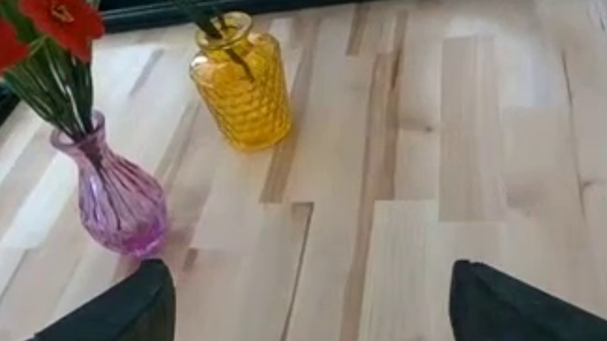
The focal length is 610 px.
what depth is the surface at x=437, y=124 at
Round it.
48cm.
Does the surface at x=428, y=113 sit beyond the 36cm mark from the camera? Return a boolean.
True
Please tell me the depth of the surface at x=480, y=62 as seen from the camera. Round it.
52cm.
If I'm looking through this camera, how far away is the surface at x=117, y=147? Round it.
55cm.
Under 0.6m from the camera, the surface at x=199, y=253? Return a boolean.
True
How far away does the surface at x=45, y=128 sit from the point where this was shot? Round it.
59cm.
